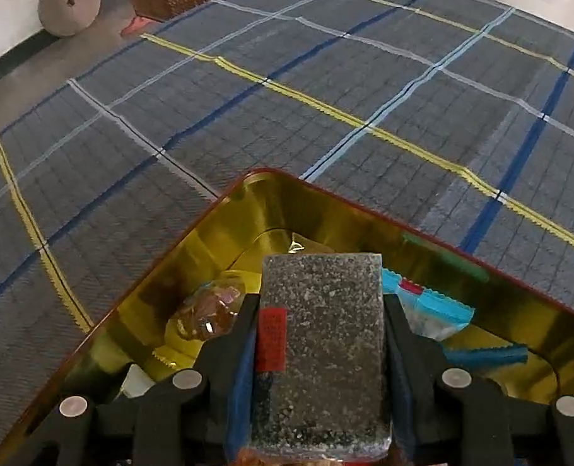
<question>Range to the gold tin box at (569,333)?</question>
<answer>About 121 millimeters.</answer>
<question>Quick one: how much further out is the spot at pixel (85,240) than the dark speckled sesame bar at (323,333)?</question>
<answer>About 133 millimeters.</answer>
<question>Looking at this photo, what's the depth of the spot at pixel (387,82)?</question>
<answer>About 290 millimeters.</answer>
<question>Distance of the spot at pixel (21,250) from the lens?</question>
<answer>About 234 millimeters.</answer>
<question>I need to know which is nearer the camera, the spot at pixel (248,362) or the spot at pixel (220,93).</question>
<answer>The spot at pixel (248,362).</answer>
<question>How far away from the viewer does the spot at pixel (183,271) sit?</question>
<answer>About 167 millimeters.</answer>
